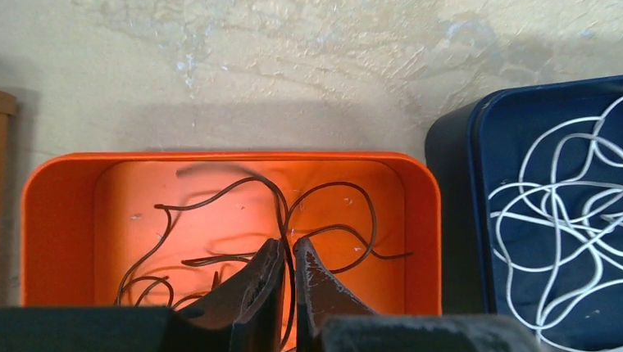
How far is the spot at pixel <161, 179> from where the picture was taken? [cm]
Around 20.5 centimetres.
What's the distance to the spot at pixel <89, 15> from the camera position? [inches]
The camera is 8.2 inches from the spot at pixel <89, 15>.
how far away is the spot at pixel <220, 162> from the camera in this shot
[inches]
The spot at pixel <220, 162> sits about 8.1 inches away.
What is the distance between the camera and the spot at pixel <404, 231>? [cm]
Close to 21.1 centimetres.
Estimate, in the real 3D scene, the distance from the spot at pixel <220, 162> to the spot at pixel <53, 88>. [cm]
The distance is about 10.8 centimetres.
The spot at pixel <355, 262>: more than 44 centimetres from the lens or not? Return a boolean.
false
